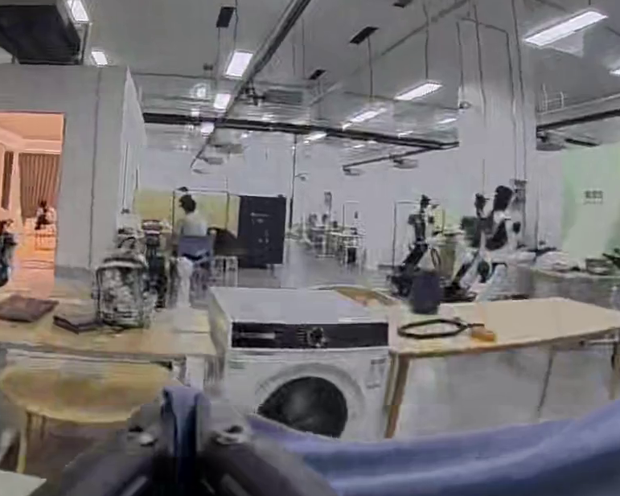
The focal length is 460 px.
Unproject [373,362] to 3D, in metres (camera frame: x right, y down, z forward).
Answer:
(0.241, 0.413, 1.650)

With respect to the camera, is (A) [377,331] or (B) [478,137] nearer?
(A) [377,331]

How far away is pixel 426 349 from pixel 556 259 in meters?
3.937

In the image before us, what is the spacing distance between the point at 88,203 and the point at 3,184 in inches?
56.55

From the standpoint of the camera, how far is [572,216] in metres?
5.350

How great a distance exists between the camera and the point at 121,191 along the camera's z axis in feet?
20.177

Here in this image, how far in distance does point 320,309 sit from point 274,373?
0.349 metres

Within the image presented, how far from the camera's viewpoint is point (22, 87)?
5270mm

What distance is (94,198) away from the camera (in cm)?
578.5

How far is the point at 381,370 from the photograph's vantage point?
5.468ft

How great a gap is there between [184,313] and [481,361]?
320.9cm

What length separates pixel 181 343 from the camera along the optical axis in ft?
5.070

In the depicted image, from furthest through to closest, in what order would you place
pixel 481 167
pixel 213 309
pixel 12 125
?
pixel 481 167
pixel 12 125
pixel 213 309

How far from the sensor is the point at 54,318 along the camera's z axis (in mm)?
1490

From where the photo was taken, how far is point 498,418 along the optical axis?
112.75 inches

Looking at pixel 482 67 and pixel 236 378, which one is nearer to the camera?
pixel 236 378

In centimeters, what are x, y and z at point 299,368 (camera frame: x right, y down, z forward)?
(-2.4, 41.2, 155.8)

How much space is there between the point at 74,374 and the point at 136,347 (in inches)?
23.11

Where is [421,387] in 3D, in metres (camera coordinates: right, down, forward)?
(0.897, 1.063, 3.459)

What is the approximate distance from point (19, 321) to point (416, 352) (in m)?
1.483

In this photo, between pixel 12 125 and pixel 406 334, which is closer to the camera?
pixel 406 334

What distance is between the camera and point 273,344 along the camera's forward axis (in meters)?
1.524

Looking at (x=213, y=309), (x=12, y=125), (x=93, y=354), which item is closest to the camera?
(x=93, y=354)
